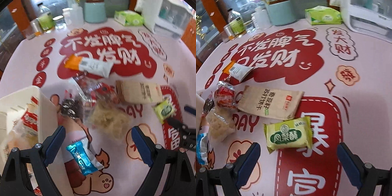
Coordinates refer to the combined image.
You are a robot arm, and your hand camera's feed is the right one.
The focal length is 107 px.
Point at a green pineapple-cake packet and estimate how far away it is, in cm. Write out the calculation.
Position in the image: (288, 134)
Edge pixels: (265, 137), (312, 132)
Apparent span = √((312 − 265)² + (137 − 132)²) = 47 px
Physical span ≈ 6.9 cm
Distance from the camera = focal length × physical span / apparent span = 107 × 6.9 / 47 = 15.7 cm
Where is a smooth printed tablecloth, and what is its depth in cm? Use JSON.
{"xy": [376, 116], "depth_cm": 15.1}
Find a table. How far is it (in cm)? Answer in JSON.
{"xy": [376, 107], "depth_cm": 15.7}
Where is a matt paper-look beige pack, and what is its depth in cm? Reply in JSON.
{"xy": [270, 102], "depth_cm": 17.5}
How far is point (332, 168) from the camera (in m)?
0.134
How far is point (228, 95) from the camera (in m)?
0.181
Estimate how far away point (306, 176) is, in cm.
13.5
